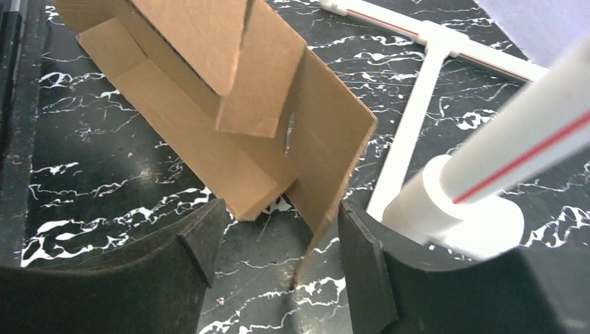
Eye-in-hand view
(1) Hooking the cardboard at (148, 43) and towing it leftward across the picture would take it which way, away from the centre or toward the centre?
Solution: Away from the centre.
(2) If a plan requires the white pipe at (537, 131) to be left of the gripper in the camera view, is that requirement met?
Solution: No.
